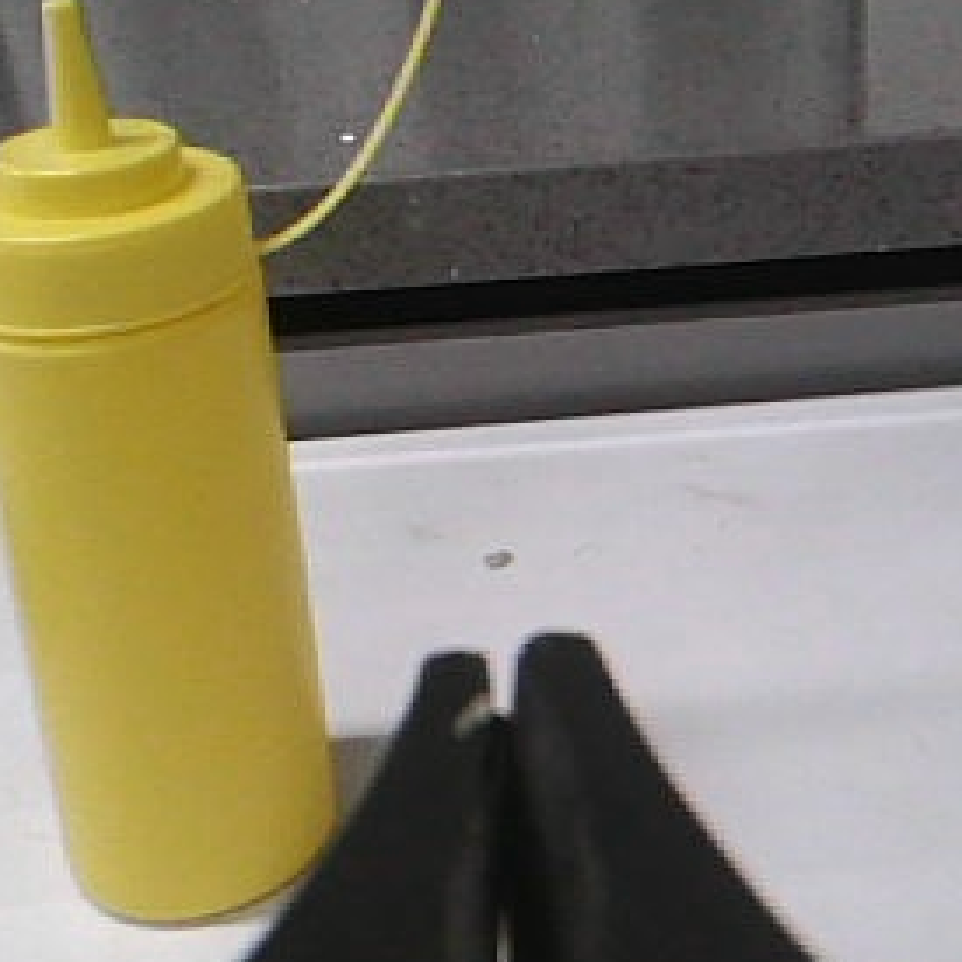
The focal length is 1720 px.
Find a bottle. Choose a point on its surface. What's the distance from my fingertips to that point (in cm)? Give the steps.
Where the fingertips would meet: pixel (550, 775), depth ~ 11.7 cm
Bottle: pixel (110, 309), depth ~ 32.6 cm
Forward = object depth - fingertip depth = 32.6 - 11.7 = 20.9 cm
Right of the fingertips ~ -7.8 cm
Down from the fingertips ~ -3.1 cm
Straight-line distance = sqrt(forward**2 + right**2 + down**2) = sqrt(20.9**2 + (-7.8)**2 + (-3.1)**2) = 22.5 cm
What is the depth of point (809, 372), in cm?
60.3
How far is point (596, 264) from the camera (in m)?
0.574
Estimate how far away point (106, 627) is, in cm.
35.5
